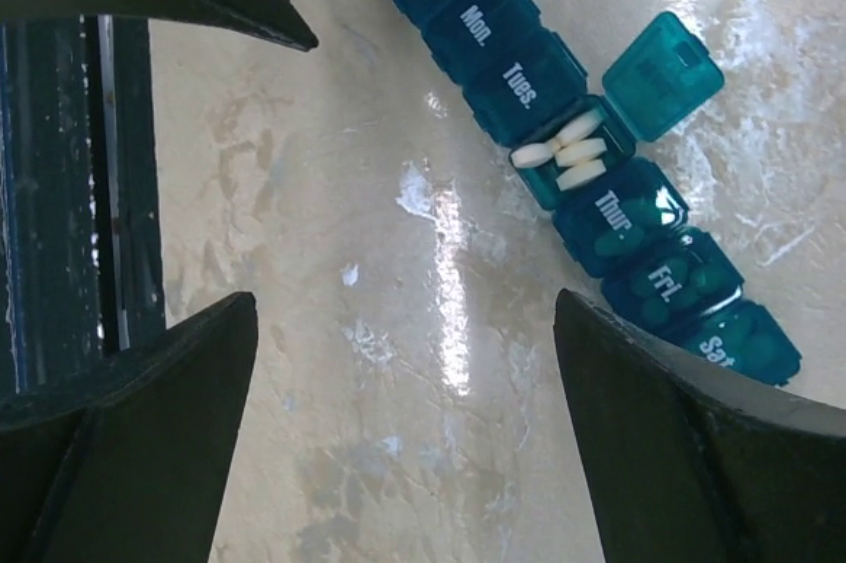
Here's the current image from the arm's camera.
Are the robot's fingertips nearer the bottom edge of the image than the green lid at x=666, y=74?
Yep.
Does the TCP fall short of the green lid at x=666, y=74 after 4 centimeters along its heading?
Yep
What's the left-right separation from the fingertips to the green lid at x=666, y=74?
7.9 centimeters to the right, roughly.
